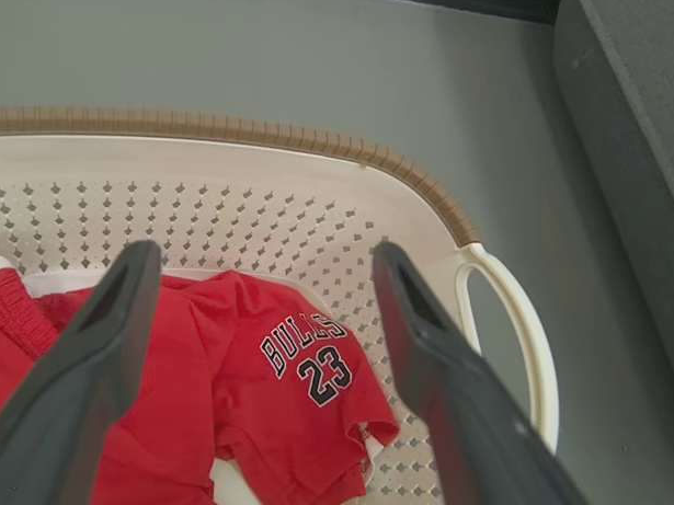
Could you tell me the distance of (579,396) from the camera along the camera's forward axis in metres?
0.47

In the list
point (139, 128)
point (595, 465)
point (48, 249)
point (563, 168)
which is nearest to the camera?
point (139, 128)

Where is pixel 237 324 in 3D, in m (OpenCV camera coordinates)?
(-0.065, 0.048, 0.348)

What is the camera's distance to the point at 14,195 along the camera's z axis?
240mm

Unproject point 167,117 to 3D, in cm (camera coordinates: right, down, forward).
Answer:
(-7.8, -6.3, 23.7)

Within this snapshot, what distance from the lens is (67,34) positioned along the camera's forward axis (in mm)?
396

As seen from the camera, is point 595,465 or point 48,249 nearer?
point 48,249

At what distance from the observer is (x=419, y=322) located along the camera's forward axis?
9.0cm

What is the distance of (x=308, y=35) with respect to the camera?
497 millimetres

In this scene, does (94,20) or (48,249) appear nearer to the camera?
(48,249)

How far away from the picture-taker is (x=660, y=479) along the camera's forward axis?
1.553 ft

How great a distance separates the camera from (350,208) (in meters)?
0.31

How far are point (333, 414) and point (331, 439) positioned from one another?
0.056ft

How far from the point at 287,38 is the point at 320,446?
0.35m

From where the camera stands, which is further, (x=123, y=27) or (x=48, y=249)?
(x=123, y=27)

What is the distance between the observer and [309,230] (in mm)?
327

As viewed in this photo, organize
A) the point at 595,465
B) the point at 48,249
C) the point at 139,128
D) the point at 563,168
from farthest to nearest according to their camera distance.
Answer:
the point at 563,168, the point at 595,465, the point at 48,249, the point at 139,128

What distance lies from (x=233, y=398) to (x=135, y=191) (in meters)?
0.14

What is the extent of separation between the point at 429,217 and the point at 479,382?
0.718ft

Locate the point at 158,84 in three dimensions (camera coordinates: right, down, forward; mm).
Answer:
(-143, -136, 413)

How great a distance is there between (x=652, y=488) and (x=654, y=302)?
0.15 m

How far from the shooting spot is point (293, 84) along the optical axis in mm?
467

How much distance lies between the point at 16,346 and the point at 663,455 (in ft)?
1.67
